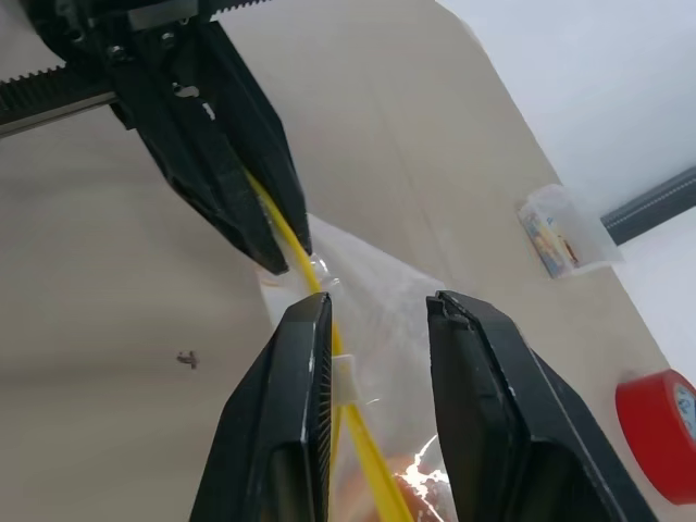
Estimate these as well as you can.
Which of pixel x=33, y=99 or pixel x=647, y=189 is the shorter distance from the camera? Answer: pixel x=33, y=99
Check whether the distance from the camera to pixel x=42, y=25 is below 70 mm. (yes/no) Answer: no
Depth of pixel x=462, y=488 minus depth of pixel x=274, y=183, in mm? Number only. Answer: -55
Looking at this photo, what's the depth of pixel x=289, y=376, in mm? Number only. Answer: 66
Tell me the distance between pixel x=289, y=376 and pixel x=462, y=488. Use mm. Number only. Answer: 34
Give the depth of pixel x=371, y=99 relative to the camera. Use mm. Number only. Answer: 407
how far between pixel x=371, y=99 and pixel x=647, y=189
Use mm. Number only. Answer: 612
